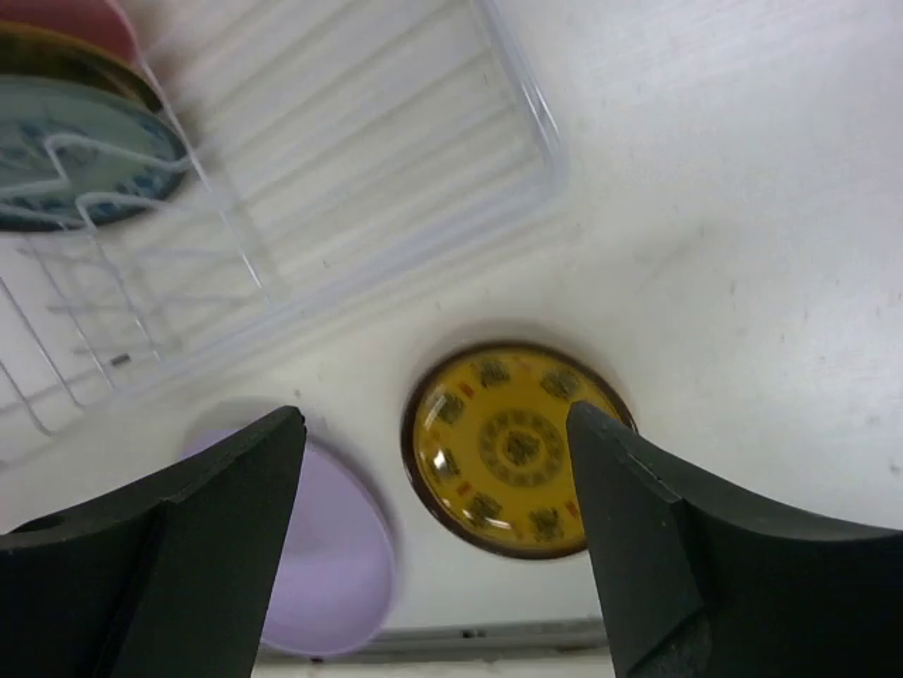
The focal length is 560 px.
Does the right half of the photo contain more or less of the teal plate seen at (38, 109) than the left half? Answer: less
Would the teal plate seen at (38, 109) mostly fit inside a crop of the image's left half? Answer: yes
